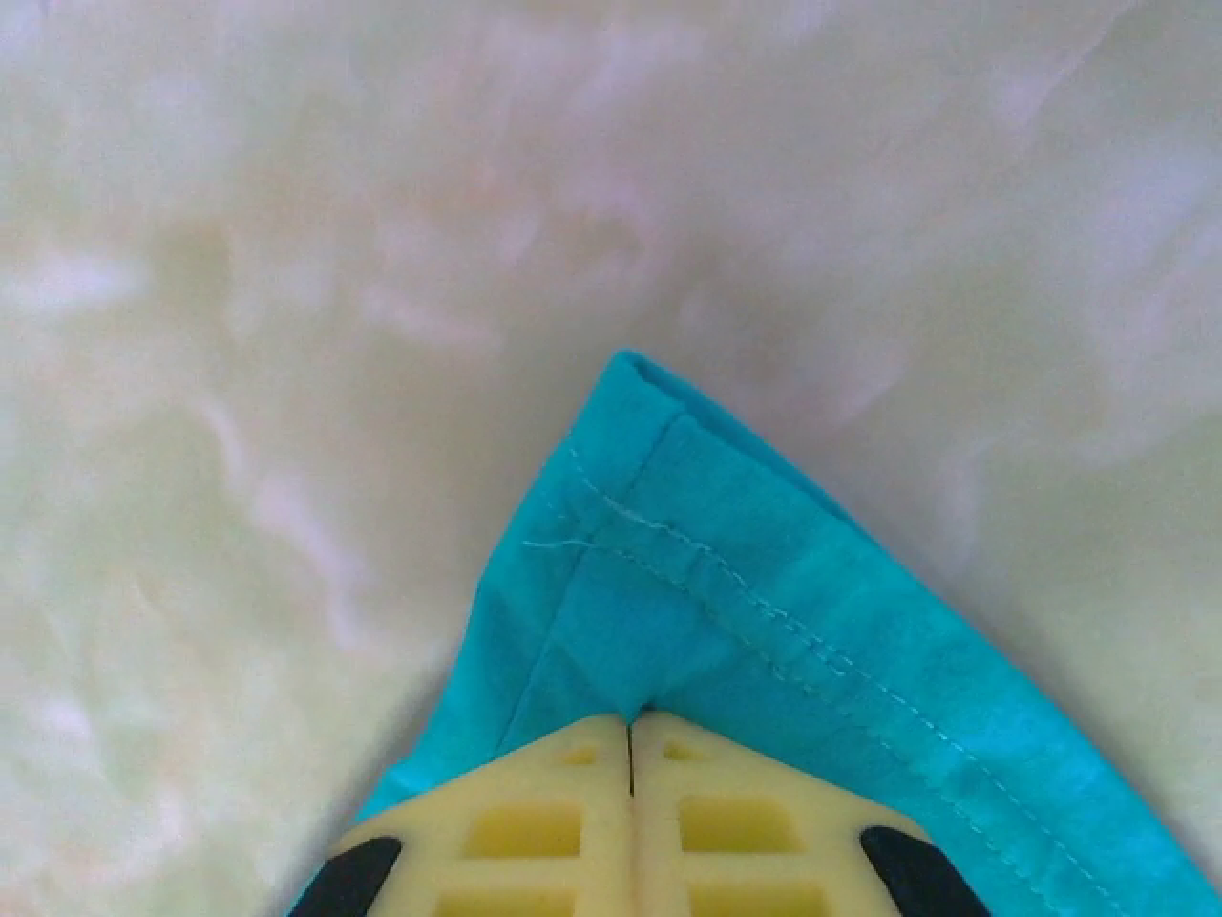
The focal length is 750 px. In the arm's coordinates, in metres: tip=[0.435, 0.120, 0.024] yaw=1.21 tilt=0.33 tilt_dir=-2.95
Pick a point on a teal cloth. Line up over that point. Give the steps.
Teal cloth: pixel (673, 572)
Going straight down, the gripper lands at: (642, 712)
Offset right in the image ≈ 0.005 m
Offset up in the image ≈ 0.021 m
Image right, in the arm's axes = (cos(yaw), sin(yaw)) = (cos(1.21), sin(1.21)) = (0.353, 0.936)
Image up, in the arm's axes = (-sin(yaw), cos(yaw)) = (-0.936, 0.353)
Move = offset right · image right + offset up · image up = 0.005 · (0.353, 0.936) + 0.021 · (-0.936, 0.353) = (-0.018, 0.012) m
Goal = tip + move = (0.435, 0.120) + (-0.018, 0.012) = (0.417, 0.132) m
Length of the move = √((-0.018)² + 0.012²) = 0.022 m
Already lined up (within 0.02 m)? 0.022 ≥ 0.02, so no
